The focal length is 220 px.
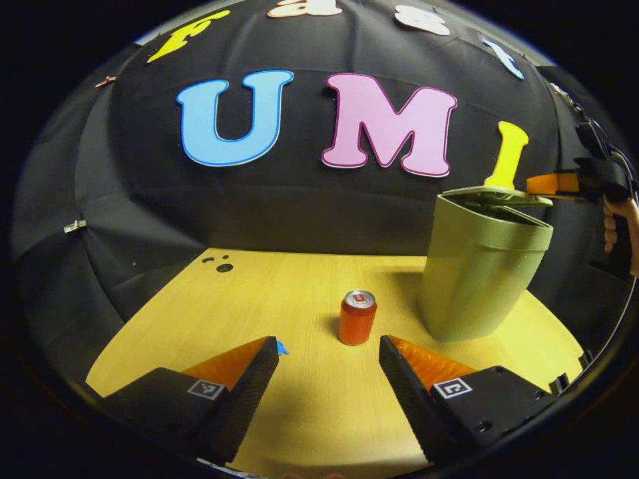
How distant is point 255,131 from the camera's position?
470 mm

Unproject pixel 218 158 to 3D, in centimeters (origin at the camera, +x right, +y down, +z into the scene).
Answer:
(-27.9, -25.8, 50.4)

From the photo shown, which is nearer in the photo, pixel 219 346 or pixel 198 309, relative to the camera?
pixel 219 346

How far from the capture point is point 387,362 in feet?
0.39

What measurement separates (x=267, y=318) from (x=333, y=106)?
0.59 meters

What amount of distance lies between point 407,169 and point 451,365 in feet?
1.76

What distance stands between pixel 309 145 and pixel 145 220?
63.3 cm

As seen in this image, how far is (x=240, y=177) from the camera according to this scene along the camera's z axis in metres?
0.55

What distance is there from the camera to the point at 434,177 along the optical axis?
20.11 inches

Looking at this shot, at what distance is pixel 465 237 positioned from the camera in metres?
0.26

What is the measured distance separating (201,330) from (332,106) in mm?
659

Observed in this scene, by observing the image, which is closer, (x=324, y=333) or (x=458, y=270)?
(x=458, y=270)

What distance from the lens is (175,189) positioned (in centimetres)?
55.5

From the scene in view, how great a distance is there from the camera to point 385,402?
0.22 m

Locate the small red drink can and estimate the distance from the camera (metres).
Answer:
(358,317), 0.320 metres

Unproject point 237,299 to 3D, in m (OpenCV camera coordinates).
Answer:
(-0.201, 0.164, 0.477)

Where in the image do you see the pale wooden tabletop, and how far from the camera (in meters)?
[295,292], 0.516 meters

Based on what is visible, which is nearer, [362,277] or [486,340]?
[486,340]

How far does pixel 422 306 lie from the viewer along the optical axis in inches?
16.84
